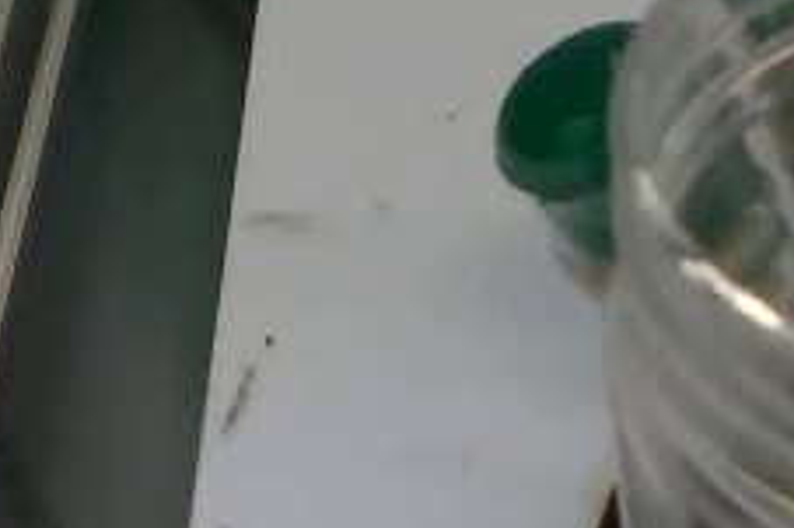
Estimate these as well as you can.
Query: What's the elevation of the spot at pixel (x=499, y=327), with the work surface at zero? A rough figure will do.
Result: It's 0 centimeters up.
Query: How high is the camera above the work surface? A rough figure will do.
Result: The camera is at 33 centimeters.
